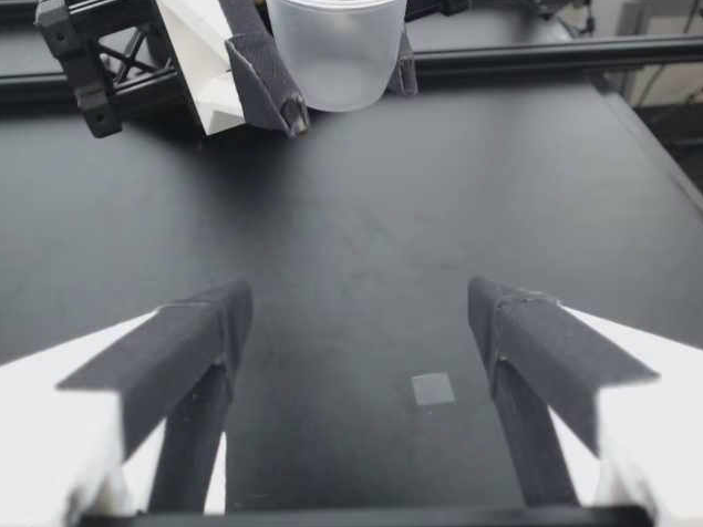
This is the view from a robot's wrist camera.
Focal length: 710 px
Query: ok so the surface at <81, 162> and the surface at <82, 251>, which one is further away from the camera in this shot
Result: The surface at <81, 162> sits farther back.
Query: camera distance: the surface at <382, 143> less than the surface at <434, 256>?
Result: no
Query: How far does the surface at <424, 444> lie from the point of view of this shot?
Result: 12.8 inches or so.
Query: Note to self: check how much farther the surface at <38, 259> is from the camera than the surface at <288, 404>.
Result: 3.3 inches.
Query: Distance of the surface at <288, 404> relative to the surface at <38, 259>?
Result: Best guess: 7.5 inches.
